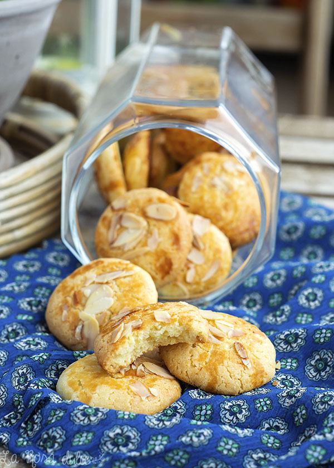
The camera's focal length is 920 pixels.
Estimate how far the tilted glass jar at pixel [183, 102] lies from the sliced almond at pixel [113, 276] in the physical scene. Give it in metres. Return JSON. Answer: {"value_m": 0.115}
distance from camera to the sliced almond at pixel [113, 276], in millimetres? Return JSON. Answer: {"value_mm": 517}
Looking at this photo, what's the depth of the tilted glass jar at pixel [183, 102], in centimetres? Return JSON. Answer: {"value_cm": 55.0}
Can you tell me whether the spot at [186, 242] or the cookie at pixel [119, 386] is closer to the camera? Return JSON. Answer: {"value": "cookie at pixel [119, 386]"}
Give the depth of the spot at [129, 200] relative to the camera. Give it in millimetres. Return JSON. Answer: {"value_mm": 564}
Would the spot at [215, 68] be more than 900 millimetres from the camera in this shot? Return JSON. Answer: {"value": false}
